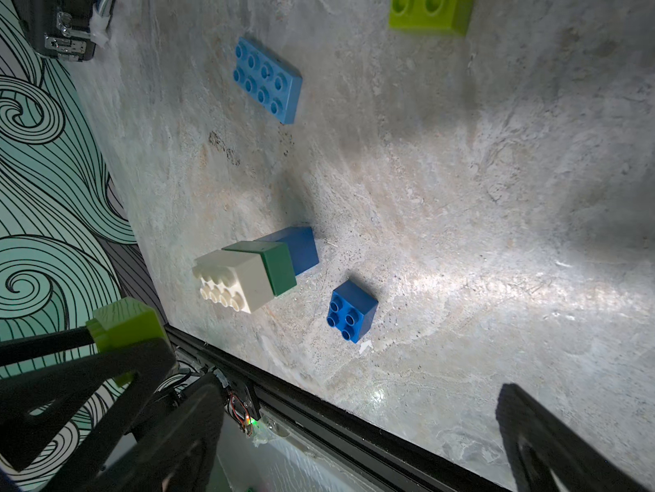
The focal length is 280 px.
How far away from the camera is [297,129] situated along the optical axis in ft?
0.71

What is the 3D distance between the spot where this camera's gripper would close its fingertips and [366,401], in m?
0.19

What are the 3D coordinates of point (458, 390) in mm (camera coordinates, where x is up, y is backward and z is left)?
(-94, -185, -92)

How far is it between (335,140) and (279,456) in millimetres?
476

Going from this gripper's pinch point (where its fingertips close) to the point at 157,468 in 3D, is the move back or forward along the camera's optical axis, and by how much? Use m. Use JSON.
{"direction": "back", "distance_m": 0.019}

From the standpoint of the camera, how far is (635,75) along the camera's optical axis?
8.9 cm

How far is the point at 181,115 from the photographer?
0.34 meters

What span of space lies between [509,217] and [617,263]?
46 millimetres

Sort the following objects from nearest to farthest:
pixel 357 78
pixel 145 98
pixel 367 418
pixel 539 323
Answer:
pixel 539 323
pixel 357 78
pixel 367 418
pixel 145 98

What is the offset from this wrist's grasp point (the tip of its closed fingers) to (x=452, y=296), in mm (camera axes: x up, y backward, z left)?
(20, -71, -69)

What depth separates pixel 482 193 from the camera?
13.8cm

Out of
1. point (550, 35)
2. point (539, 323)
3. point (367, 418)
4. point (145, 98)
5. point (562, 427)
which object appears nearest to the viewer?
point (562, 427)

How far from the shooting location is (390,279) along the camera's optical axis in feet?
0.65

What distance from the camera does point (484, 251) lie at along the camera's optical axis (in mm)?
145

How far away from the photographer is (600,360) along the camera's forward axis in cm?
12.2

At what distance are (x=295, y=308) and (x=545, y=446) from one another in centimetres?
24.6

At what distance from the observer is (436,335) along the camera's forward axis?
184 mm

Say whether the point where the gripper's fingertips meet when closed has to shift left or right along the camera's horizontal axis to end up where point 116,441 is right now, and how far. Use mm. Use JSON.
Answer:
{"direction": "left", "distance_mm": 98}

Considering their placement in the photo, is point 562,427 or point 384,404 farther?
point 384,404

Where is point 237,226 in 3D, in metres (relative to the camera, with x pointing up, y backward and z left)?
(0.021, -0.327, 0.101)

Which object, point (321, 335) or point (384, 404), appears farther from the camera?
point (321, 335)

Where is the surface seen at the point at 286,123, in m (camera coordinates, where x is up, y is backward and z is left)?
(0.087, -0.213, 0.030)

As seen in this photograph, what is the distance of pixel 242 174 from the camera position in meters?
0.29

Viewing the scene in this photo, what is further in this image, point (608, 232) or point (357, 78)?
point (357, 78)

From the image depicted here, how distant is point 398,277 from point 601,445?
0.445 feet

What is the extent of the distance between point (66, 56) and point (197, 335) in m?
0.46

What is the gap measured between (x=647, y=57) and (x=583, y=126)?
0.03m
